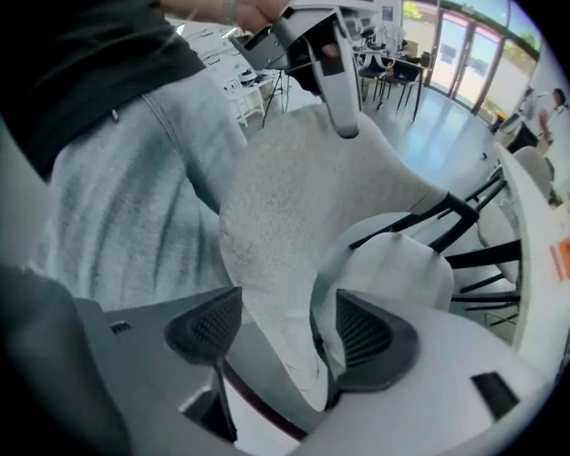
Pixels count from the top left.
Question: How much distance separates the camera from the spot at pixel 406,149, in centimeters? Roughly is fine.
Answer: 98 cm

Question: How much is the distance from the spot at pixel 252,135 to the spot at pixel 265,102, in centimeters? Roughly is fine.
Answer: 109 cm

Question: Which of the spot at pixel 350,316 or the spot at pixel 265,102 is the shorter distance from the camera?
Answer: the spot at pixel 350,316

Question: From where the camera stands, is the spot at pixel 376,120 or the spot at pixel 397,263 closer?
Answer: the spot at pixel 397,263

Question: I need to know: is the spot at pixel 377,249 nearer the camera than the spot at pixel 252,135 is? Reply YES or NO.
Answer: YES

Question: what is distance between the spot at pixel 406,149 and the spot at pixel 397,263
(in centimeters) Roughly is fine.
Answer: 143 cm

